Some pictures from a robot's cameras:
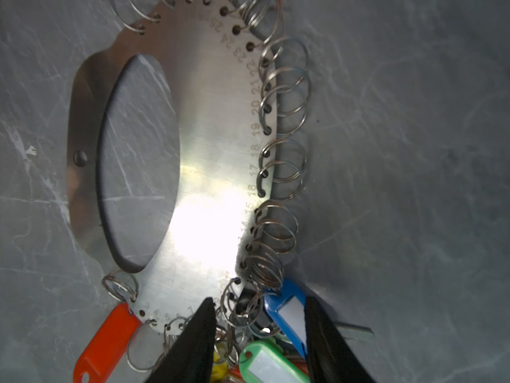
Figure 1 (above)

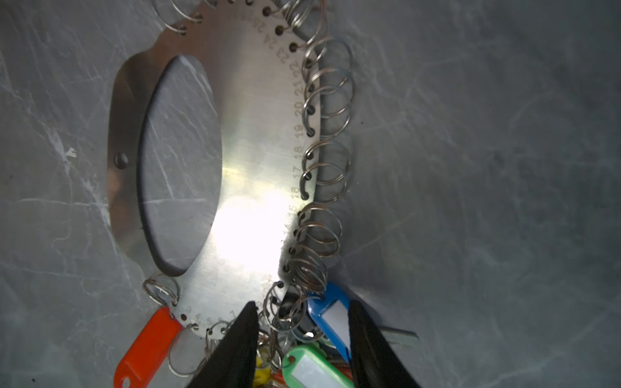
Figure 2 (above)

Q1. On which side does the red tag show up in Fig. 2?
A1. left

